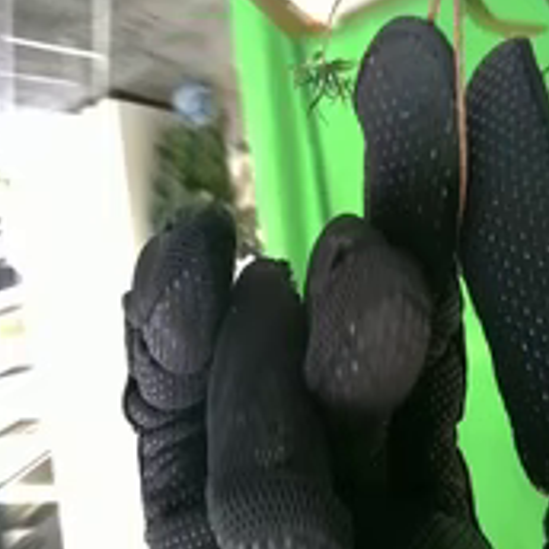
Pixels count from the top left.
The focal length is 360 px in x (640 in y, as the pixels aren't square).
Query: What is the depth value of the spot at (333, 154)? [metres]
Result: 1.30
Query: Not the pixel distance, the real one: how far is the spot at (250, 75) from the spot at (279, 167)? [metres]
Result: 0.23
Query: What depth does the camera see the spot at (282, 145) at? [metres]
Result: 1.35
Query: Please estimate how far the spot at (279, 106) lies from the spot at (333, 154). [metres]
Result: 0.23
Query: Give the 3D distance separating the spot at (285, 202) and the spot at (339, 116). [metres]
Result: 0.27
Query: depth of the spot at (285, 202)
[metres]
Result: 1.35
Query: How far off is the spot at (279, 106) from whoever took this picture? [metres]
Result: 1.34
